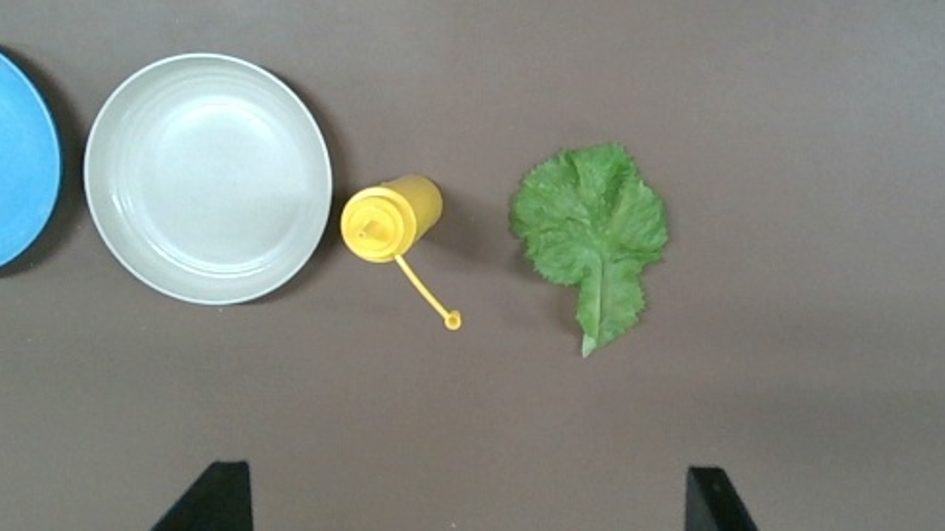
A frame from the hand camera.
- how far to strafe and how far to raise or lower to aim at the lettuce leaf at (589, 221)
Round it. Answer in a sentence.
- The end effector points straight at the lettuce leaf at (589, 221) after shifting 0.07 metres right and 0.00 metres up.
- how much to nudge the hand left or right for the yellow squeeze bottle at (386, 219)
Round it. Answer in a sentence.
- The lateral offset of the yellow squeeze bottle at (386, 219) from the gripper fingertips is 0.07 metres left.
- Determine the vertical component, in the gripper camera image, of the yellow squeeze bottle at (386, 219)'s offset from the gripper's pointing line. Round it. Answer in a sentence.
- On the wrist cam picture, the yellow squeeze bottle at (386, 219) is away from where the fingers aim, vertically, by 0.02 metres up.
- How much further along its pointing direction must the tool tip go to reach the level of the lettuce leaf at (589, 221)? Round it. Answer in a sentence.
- Along where the gripper points, the separation between its tips and the lettuce leaf at (589, 221) is 0.43 metres.
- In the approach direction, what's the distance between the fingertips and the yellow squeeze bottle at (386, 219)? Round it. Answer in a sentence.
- The forward distance from the fingertips along the gripper's pointing direction to the yellow squeeze bottle at (386, 219) is 0.29 metres.
